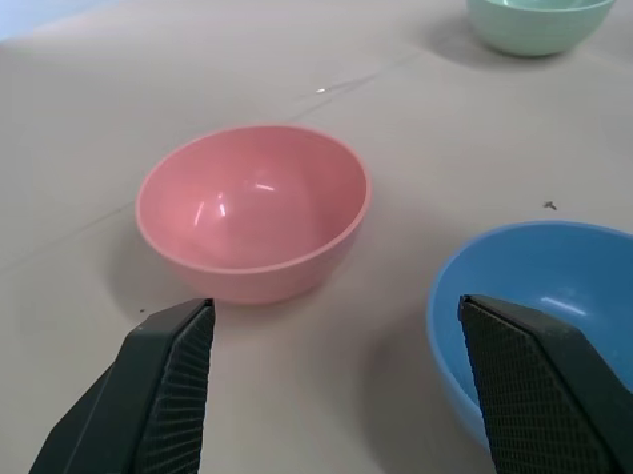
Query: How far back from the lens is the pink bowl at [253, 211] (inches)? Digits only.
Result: 14.0
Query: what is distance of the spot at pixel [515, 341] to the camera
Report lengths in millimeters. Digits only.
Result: 81
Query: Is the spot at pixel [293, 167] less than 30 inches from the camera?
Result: yes
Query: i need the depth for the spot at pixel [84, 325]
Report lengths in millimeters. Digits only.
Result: 303
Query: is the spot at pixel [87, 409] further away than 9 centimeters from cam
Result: no
